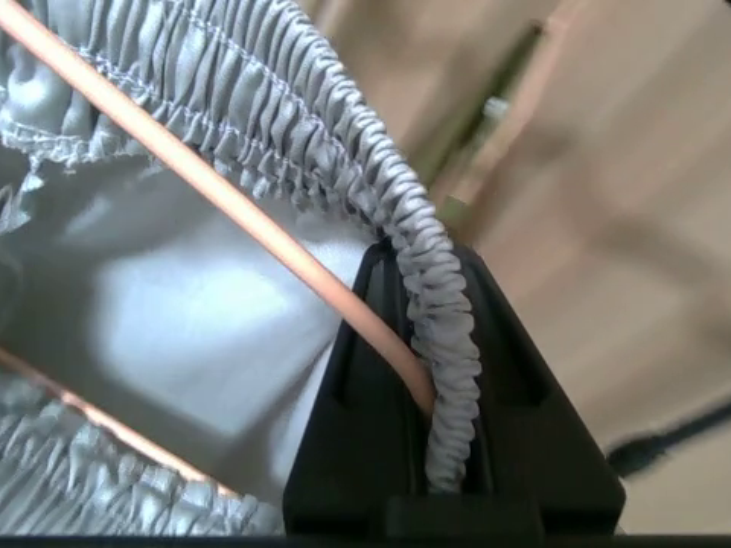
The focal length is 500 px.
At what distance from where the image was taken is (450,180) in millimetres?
663

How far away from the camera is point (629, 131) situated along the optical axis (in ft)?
1.737

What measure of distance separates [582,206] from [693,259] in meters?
0.146

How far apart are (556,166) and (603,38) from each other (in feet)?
0.482

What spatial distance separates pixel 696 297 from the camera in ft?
2.009

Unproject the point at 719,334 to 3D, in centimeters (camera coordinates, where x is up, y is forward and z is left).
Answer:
(-7.9, 62.7, -46.1)

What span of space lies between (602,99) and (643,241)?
186 millimetres

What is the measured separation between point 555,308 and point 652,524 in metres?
0.517

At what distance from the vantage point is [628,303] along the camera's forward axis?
25.75 inches

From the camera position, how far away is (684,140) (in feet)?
1.679

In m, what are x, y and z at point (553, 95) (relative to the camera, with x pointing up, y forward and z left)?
(0.199, 0.542, -0.209)

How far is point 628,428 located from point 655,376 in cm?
12.6

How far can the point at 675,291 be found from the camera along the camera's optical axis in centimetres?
61.7

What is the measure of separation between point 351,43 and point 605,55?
30.3 centimetres

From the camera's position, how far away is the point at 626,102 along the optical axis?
1.689ft

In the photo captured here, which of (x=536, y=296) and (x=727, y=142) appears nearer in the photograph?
(x=727, y=142)

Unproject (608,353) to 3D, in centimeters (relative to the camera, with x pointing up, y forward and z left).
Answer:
(-11.7, 71.5, -35.6)

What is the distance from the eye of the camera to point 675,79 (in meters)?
0.483

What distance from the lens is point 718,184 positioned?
1.716 ft
